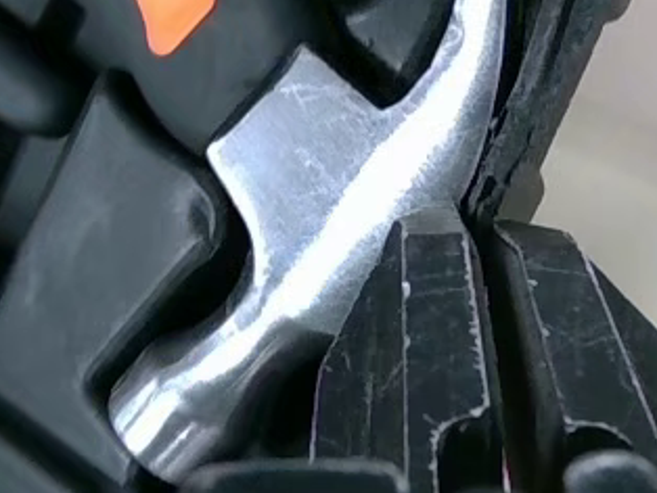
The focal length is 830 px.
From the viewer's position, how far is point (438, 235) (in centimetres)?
9.9

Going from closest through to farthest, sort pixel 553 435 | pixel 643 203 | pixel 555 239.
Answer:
pixel 553 435 < pixel 555 239 < pixel 643 203

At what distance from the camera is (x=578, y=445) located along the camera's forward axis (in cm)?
6.5

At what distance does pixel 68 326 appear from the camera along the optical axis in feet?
0.444

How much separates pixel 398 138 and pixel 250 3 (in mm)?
29

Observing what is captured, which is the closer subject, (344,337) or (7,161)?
(344,337)

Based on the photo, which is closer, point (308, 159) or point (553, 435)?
point (553, 435)

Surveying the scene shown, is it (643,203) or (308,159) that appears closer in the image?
(308,159)

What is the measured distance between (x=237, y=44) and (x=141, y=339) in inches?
1.85

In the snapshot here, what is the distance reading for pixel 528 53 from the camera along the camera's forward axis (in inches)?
4.33

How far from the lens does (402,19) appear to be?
0.121 meters

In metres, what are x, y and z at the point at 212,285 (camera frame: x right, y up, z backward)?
(-0.017, -0.006, -0.129)

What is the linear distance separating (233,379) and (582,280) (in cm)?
5.8

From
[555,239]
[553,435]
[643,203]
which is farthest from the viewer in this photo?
[643,203]

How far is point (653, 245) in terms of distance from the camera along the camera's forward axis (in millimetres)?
145

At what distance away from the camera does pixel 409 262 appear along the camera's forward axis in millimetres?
90

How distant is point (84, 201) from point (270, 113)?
3.5 cm

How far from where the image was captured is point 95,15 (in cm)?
13.2

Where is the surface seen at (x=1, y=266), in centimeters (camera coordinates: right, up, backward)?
(-5.7, -0.3, -15.2)

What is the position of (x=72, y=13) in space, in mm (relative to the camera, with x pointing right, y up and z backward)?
(-42, 39, -140)

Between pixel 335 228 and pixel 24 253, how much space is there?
55mm

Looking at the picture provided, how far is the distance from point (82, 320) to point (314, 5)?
6.0 cm

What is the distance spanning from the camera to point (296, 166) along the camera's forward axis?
0.120 m
